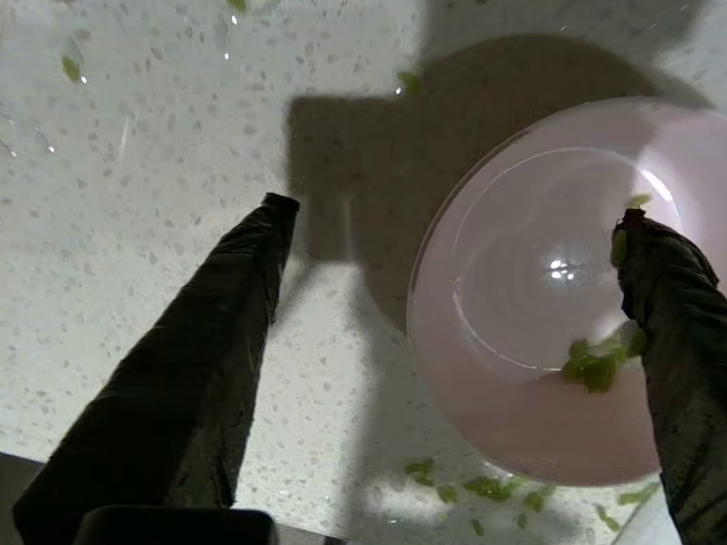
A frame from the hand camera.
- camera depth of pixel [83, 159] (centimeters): 20.2
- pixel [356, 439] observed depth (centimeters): 23.6
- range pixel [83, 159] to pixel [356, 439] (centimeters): 14.6
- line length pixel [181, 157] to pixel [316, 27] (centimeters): 6.3
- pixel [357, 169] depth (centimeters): 20.2
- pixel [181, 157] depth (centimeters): 20.2
